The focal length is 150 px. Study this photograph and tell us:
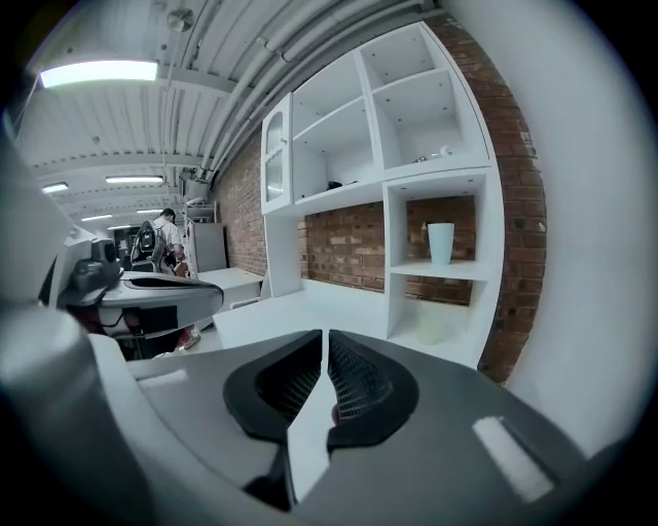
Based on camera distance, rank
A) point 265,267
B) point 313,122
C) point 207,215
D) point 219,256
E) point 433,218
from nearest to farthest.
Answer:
point 433,218 < point 313,122 < point 265,267 < point 219,256 < point 207,215

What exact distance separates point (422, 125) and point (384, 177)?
0.399 metres

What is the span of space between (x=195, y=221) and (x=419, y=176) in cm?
388.1

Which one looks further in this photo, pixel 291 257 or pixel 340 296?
pixel 291 257

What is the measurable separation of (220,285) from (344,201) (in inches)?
53.17

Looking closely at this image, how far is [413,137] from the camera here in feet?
1.635

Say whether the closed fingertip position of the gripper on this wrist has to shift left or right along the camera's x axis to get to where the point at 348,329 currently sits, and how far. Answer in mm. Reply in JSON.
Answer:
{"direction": "right", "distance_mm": 90}

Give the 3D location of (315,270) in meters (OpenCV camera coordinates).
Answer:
(-0.082, 0.085, 1.096)

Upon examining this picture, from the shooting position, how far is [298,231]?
1.161 meters

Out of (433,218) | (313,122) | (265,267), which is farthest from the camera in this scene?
(265,267)

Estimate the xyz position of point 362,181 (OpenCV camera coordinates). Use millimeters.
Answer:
(109, -237, 440)

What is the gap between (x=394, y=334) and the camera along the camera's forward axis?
1.575 feet

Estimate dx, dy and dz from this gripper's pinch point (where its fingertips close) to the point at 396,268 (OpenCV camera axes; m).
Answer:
(0.205, -0.025, 0.311)

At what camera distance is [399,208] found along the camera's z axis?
485 millimetres

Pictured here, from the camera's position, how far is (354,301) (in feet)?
2.617

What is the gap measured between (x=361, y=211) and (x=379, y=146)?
42.5cm

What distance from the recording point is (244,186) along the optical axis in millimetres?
1790

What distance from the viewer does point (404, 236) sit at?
0.543 metres

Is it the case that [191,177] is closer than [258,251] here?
No

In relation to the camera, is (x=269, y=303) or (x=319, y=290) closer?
(x=269, y=303)

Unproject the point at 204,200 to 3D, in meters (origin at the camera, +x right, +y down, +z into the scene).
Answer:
(-2.508, -1.190, 2.590)

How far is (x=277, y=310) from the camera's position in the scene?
2.471 ft

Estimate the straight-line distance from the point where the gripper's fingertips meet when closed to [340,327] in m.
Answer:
0.530

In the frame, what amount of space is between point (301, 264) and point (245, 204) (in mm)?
1277

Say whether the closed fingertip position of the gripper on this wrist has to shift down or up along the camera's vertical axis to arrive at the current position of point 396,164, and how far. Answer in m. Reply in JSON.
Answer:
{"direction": "up", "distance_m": 0.387}

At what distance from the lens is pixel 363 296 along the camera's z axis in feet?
2.489

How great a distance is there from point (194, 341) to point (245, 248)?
53.77 inches
